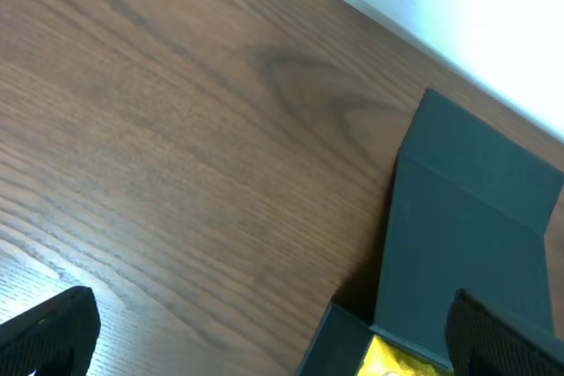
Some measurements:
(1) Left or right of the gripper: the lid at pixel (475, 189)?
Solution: Right.
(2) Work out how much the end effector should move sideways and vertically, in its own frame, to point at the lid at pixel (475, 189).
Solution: Right: 0.221 metres, down: 0.121 metres.
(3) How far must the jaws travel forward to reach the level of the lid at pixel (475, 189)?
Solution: About 0.286 metres.
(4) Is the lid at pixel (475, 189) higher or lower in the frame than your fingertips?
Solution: Higher.
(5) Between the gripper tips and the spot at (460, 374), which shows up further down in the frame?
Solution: The spot at (460, 374).
